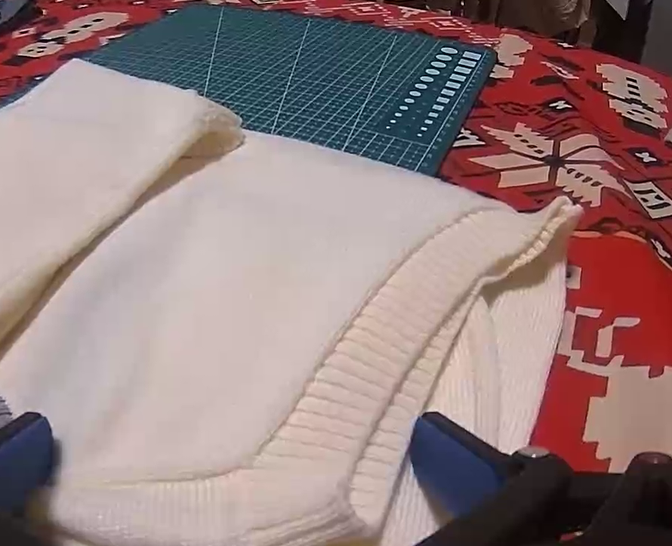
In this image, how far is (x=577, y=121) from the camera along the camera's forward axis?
327 millimetres

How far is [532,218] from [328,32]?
297 millimetres

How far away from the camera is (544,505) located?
0.244 feet

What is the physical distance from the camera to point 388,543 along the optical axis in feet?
0.428

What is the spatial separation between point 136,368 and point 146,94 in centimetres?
15.8

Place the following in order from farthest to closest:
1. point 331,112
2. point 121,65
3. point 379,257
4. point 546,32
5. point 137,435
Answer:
point 546,32 > point 121,65 > point 331,112 > point 379,257 > point 137,435

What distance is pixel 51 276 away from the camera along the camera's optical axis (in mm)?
188

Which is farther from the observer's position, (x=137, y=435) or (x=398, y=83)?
(x=398, y=83)

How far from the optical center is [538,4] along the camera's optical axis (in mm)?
1057

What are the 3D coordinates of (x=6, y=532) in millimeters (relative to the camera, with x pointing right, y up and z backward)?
(-42, -34, -58)

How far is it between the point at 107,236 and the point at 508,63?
350 mm

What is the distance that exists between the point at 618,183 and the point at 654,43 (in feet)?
4.540

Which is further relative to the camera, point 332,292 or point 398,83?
point 398,83

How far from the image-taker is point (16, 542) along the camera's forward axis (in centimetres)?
5.7

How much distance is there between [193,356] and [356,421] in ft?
0.182

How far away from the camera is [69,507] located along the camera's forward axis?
0.414 ft

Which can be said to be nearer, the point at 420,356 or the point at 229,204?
the point at 420,356

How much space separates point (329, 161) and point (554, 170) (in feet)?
0.434

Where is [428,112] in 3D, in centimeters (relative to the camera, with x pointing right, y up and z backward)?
(5.9, 9.8, -33.3)

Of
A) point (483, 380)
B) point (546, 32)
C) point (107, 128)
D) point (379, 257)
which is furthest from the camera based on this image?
point (546, 32)

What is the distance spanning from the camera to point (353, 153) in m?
0.292

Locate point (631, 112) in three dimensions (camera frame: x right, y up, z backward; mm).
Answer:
(229, 119, -371)

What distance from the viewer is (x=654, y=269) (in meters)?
0.223
